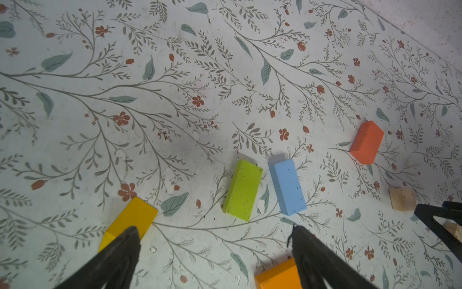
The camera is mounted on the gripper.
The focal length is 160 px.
Which way do we move the orange block at pixel (277, 274) to line it up with the gripper, right or left in the photo?
Options: left | right

left

in this photo, which way does the yellow block at pixel (130, 220) have to slide to end up at the orange block at pixel (277, 274): right or left?
Options: right | left

right

To get to the yellow block at pixel (130, 220), does the orange block at pixel (277, 274) need to travel up or down in the frame?
Options: up | down

up

